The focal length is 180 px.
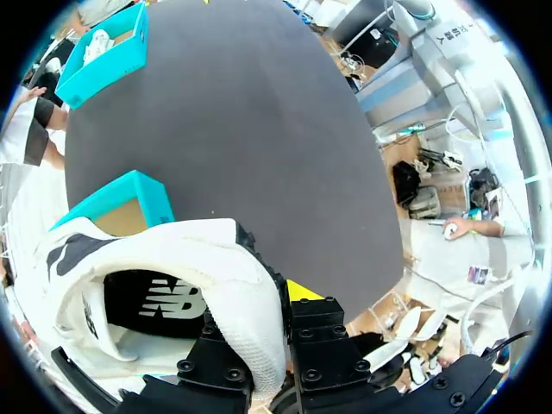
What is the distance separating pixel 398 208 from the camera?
1584 millimetres

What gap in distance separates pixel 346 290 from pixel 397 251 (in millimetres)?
263

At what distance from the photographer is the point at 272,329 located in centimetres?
6.7

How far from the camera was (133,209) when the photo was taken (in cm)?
32.2

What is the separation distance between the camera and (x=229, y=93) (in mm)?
390

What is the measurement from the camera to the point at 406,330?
3.518 ft

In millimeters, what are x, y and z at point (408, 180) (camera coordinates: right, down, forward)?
(1286, -294, 1395)

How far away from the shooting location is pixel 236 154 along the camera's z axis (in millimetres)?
398

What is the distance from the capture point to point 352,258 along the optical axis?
19.20 inches

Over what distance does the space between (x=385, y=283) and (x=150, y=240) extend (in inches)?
27.51

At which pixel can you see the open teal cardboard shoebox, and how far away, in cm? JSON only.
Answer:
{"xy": [122, 194], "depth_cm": 25.7}

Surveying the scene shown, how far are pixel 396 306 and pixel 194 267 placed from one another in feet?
8.05

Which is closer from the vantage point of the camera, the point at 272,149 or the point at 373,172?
the point at 272,149

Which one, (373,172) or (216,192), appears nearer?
(216,192)

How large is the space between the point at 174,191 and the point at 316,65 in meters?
0.60

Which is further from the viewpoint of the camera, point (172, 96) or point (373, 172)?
point (373, 172)

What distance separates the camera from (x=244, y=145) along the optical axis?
403mm

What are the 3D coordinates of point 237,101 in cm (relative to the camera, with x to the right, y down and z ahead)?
(-9.4, -27.9, 39.6)

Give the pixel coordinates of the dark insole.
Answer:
(165,302)
